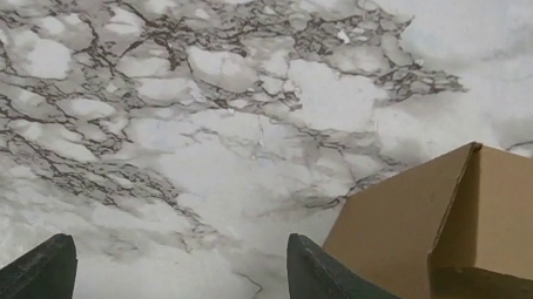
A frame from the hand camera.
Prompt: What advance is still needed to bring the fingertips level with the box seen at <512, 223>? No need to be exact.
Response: Roughly 3 centimetres.

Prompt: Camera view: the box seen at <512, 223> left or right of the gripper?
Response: The answer is right.

